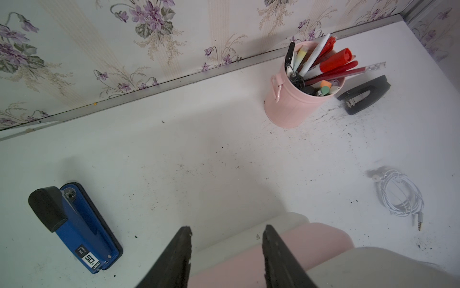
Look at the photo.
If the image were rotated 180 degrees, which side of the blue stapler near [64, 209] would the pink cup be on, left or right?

Left.

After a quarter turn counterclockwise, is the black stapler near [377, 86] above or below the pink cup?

Above.

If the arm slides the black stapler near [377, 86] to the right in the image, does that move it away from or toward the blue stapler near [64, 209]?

Away from.

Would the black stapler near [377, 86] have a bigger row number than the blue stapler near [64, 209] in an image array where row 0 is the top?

No.

